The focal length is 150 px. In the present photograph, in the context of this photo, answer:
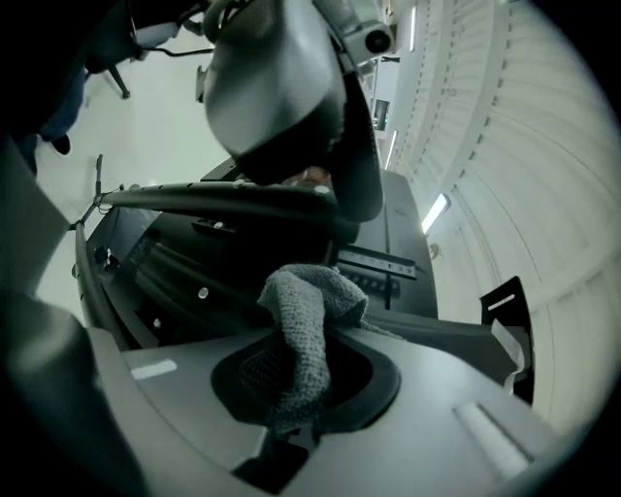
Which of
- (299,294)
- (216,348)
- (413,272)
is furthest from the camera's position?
(413,272)

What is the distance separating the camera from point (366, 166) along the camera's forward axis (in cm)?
6.9

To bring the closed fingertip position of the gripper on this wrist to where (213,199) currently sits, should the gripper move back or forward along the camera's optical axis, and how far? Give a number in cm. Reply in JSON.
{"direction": "forward", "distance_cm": 4.2}

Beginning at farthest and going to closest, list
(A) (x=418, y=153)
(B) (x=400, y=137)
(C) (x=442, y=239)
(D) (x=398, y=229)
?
(B) (x=400, y=137) > (A) (x=418, y=153) > (C) (x=442, y=239) > (D) (x=398, y=229)

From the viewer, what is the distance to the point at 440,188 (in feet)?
5.219

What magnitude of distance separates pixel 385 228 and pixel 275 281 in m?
0.281

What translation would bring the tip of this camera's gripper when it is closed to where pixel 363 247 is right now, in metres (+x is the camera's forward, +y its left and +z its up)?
(0.154, -0.104, 0.054)

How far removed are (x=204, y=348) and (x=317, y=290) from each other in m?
0.075

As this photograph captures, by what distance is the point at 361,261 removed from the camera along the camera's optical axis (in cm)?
20.7

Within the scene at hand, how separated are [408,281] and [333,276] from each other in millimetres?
208

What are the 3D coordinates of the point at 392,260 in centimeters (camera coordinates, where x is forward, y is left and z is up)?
(20.9, -12.6, -2.0)

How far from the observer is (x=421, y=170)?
237.5 centimetres

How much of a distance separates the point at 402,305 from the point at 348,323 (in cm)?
16.8

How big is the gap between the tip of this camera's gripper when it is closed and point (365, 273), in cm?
16.0

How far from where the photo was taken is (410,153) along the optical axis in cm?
271.7

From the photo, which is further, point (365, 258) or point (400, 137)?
point (400, 137)

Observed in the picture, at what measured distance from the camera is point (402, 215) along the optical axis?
0.335 meters

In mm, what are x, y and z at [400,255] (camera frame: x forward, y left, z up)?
(261, -175, -16)

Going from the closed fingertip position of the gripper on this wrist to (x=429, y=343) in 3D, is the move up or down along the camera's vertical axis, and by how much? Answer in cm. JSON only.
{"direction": "down", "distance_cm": 3.2}

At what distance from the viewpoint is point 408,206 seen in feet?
1.200

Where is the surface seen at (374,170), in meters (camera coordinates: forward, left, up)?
(0.067, -0.032, 0.040)

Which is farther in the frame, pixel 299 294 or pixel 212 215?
pixel 212 215

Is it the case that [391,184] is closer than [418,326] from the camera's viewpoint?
No

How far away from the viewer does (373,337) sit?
2.73 inches

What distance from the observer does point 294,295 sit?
0.304ft

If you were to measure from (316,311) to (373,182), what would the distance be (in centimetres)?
8.2
